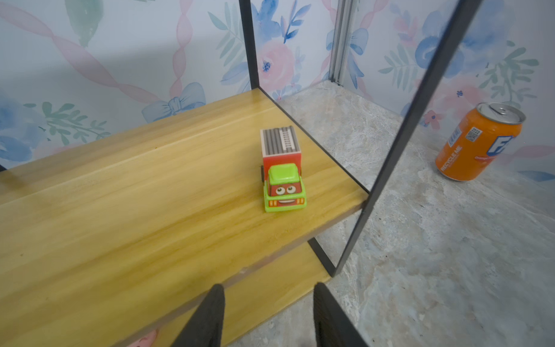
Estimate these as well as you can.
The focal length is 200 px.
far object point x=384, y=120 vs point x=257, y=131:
Point x=384, y=120.
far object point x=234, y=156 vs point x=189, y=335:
Point x=234, y=156.
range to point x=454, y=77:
464 millimetres.
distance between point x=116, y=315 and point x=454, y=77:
654 millimetres.
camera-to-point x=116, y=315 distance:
108 millimetres.
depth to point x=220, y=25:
430 millimetres.
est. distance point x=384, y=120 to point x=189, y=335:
558 millimetres.
